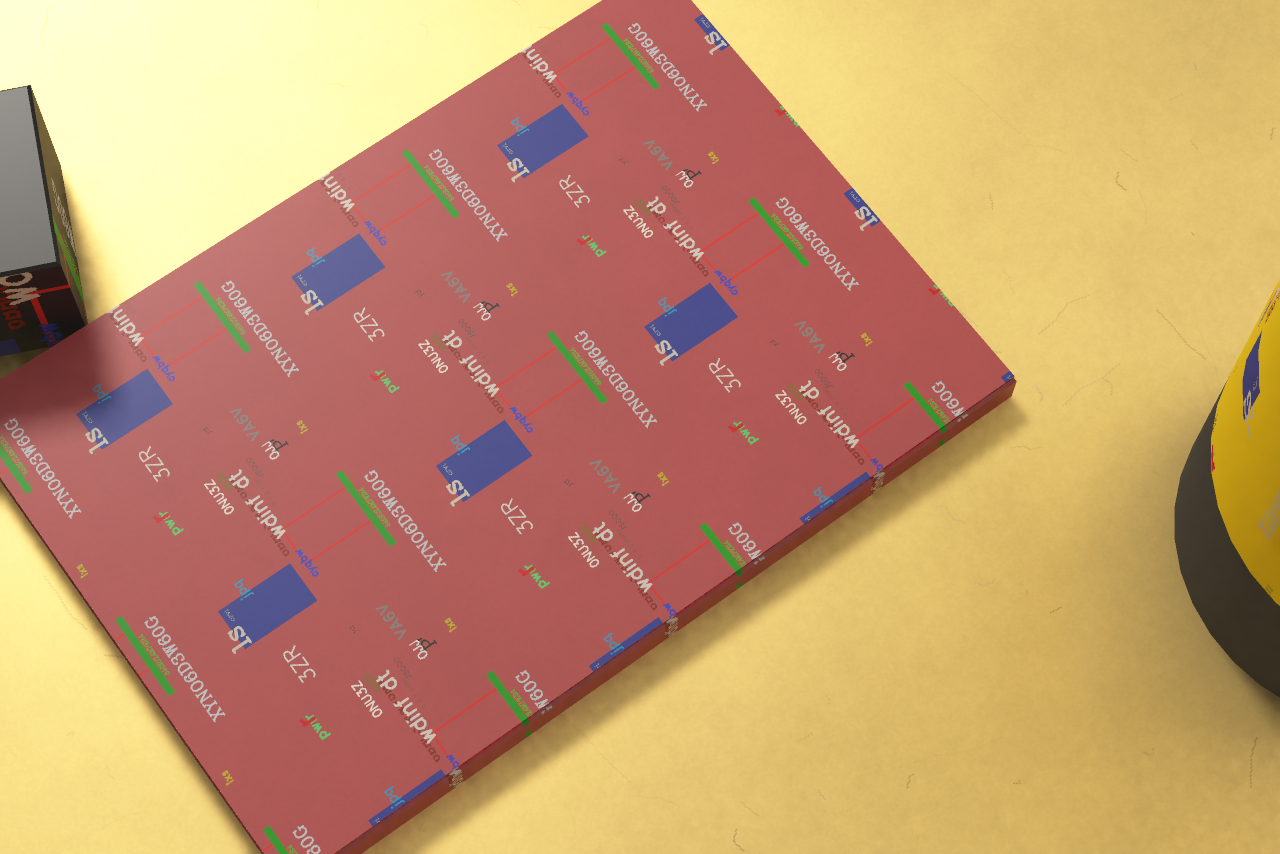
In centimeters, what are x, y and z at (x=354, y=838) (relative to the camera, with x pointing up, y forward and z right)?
(-8.5, 57.3, -5.9)

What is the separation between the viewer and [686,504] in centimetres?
60.3

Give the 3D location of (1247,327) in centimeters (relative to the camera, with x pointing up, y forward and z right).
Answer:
(2.3, 63.1, 13.8)

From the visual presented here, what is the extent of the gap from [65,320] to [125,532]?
0.052 m

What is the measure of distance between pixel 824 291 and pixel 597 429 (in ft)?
0.200

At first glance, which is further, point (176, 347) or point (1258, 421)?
point (176, 347)

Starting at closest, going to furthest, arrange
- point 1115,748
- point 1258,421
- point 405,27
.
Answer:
point 1258,421, point 1115,748, point 405,27

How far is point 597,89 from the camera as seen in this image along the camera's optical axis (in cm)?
64.2

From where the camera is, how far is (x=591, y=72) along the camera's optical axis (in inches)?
25.33

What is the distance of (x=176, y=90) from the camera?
25.62 inches

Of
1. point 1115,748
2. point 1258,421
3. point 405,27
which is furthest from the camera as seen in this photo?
point 405,27

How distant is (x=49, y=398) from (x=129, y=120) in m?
0.076

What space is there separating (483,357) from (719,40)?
0.318ft

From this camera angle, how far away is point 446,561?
1.958 feet

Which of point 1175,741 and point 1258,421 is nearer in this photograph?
point 1258,421

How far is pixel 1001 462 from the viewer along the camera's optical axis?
61.8 centimetres

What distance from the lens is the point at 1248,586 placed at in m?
0.571

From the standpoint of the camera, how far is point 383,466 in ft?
1.985

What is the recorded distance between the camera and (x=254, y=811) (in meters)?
0.575

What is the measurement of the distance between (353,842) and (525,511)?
0.081 m

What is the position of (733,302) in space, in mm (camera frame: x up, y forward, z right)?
(28, 621, 21)

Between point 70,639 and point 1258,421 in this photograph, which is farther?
point 70,639

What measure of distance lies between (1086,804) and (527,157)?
19.1 cm
